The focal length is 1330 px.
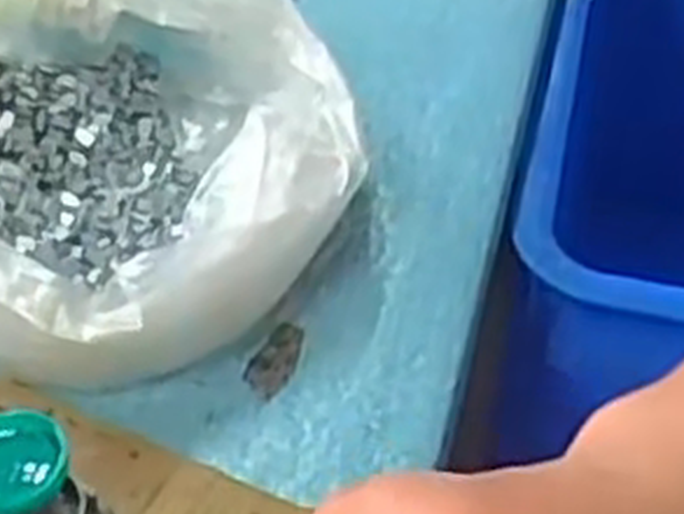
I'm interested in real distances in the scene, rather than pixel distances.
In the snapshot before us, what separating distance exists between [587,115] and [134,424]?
65.9cm

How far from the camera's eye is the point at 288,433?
43.8cm

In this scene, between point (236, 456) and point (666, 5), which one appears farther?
point (666, 5)

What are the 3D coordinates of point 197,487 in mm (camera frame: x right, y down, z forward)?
(-45, 71, 419)

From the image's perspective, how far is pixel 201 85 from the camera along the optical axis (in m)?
0.54

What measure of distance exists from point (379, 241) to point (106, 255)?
10.5 cm

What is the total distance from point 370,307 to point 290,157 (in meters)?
0.06

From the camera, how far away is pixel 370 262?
49.7 centimetres

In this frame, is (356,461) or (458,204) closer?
(356,461)

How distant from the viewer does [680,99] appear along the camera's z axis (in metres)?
1.00

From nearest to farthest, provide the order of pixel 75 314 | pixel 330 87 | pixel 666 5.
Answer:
pixel 75 314, pixel 330 87, pixel 666 5

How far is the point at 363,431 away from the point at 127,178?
0.472ft

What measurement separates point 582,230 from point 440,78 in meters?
0.54

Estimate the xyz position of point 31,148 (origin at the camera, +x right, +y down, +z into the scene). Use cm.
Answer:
(-11.9, -4.2, 51.2)

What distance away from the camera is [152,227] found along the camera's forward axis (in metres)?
0.48

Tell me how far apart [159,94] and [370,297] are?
13.0cm

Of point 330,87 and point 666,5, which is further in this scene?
point 666,5

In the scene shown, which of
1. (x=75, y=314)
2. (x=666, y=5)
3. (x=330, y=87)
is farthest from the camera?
(x=666, y=5)

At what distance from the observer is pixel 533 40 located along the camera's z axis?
612mm

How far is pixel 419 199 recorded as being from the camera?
1.709 feet

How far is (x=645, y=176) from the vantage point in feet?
3.47

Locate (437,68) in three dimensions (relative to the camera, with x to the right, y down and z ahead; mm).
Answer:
(42, -83, 584)

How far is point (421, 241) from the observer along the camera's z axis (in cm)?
50.4
